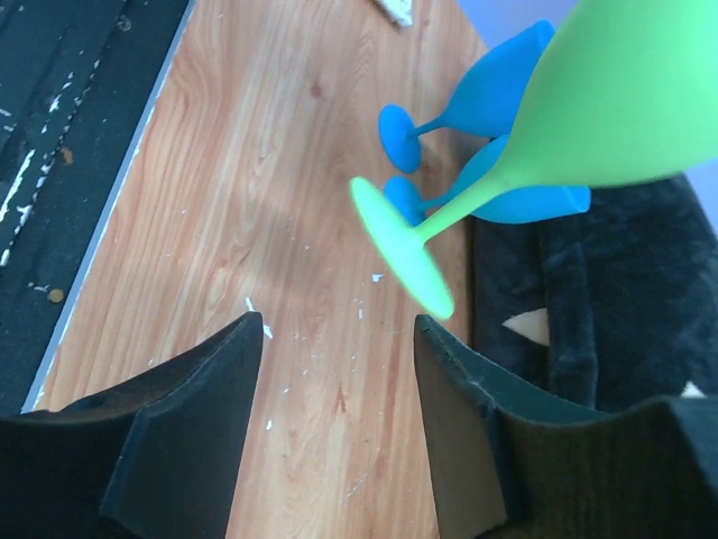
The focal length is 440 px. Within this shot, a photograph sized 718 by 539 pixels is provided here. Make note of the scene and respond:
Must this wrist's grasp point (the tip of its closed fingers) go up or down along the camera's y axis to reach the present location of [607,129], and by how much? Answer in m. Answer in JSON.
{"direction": "up", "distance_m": 0.066}

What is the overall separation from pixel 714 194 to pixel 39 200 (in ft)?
2.787

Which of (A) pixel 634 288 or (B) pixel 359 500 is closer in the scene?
(B) pixel 359 500

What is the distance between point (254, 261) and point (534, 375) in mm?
289

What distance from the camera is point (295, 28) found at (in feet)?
1.226

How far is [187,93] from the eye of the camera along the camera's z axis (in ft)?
0.939

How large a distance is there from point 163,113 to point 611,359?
40.9cm

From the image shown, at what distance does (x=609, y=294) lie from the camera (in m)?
0.405

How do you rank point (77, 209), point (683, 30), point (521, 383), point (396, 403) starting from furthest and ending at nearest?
1. point (396, 403)
2. point (77, 209)
3. point (683, 30)
4. point (521, 383)

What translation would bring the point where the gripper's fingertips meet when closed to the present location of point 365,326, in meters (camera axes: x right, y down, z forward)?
(0.015, 0.032, 0.234)

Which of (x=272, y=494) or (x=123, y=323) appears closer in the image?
(x=123, y=323)

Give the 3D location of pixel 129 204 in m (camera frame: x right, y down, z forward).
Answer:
(-0.129, -0.035, 0.247)

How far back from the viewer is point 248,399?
0.128 meters

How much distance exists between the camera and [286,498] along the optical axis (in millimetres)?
295

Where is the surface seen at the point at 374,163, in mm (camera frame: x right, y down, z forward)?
(18, -101, 429)

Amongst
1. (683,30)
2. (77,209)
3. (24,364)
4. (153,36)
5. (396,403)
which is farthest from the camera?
(396,403)

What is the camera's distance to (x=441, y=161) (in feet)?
1.748

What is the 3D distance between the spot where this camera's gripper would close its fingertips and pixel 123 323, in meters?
0.148

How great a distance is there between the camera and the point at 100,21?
0.819 feet

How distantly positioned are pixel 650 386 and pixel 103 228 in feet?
1.410

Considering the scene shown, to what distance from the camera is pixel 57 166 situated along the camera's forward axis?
8.95 inches

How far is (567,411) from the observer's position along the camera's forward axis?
6.8cm

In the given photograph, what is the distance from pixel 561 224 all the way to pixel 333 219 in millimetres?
235

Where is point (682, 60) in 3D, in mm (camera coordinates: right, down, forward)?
(99, -62, 131)

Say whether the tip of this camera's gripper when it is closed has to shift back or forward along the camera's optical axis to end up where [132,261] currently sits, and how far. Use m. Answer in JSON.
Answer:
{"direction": "forward", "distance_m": 0.095}

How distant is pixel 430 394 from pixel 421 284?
0.207 ft
